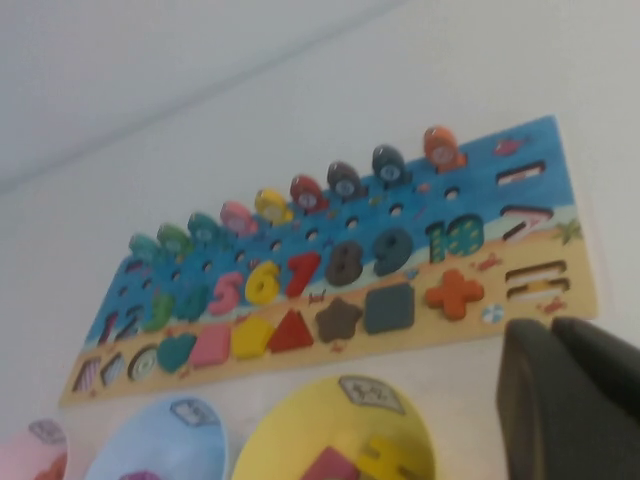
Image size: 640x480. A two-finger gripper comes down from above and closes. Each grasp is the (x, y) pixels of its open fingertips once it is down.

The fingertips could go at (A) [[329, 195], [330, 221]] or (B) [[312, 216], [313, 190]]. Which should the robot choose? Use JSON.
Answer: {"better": "B", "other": "finger_hits_object"}

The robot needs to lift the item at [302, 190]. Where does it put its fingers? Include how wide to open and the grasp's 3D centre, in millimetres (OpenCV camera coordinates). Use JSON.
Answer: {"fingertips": [[294, 215], [334, 191]], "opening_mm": 40, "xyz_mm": [2, -37, 512]}

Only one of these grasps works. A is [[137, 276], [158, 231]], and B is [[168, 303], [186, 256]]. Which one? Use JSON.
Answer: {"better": "A", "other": "misses"}

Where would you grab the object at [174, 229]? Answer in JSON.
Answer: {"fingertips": [[134, 260], [199, 233]]}

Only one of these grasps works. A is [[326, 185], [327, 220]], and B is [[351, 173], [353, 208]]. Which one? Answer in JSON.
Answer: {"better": "B", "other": "slips"}

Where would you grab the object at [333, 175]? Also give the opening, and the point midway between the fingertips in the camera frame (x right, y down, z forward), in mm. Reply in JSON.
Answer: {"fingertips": [[334, 205], [370, 178]], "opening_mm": 37, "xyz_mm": [33, -45, 493]}

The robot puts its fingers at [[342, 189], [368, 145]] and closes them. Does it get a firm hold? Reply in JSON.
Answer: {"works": false, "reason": "misses"}

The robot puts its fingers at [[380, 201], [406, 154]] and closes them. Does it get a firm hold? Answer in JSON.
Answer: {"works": true}

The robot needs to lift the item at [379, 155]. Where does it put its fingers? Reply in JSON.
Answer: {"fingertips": [[369, 189], [425, 166]]}

